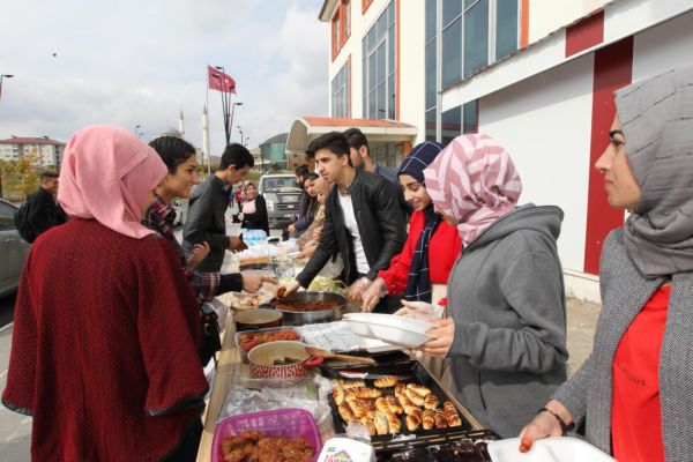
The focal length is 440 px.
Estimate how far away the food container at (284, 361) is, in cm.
186.0
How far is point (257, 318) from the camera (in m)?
2.384
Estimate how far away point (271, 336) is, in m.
2.125
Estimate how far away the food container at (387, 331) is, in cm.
146.3
